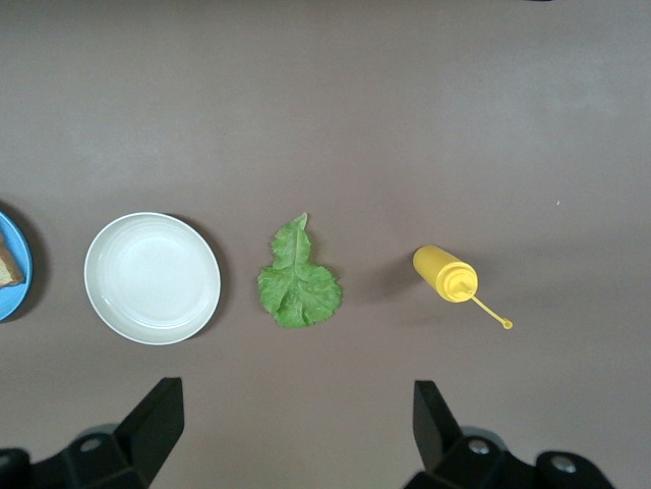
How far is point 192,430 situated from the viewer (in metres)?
0.63

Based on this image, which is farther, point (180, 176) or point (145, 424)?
point (180, 176)

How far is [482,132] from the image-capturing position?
550 millimetres

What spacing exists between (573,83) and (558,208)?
172mm

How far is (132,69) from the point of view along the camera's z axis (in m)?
0.54

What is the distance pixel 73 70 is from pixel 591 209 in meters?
0.76

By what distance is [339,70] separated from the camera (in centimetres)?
53.8

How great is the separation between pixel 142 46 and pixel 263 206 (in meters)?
0.27

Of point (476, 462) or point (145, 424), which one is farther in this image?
point (145, 424)

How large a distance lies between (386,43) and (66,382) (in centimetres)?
70.5

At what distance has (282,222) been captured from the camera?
57.6cm

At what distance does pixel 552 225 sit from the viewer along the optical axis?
1.875 ft

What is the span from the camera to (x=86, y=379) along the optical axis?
0.62 metres

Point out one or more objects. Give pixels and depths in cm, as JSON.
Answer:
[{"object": "lettuce", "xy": [299, 285], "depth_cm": 57.5}]

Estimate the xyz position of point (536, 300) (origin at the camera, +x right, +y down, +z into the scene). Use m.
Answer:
(0.315, 0.081, 0.591)

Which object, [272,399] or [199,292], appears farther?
[272,399]

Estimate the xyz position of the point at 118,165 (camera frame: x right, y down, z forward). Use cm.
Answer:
(-30.2, -11.6, 56.4)

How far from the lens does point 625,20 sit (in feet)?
1.72
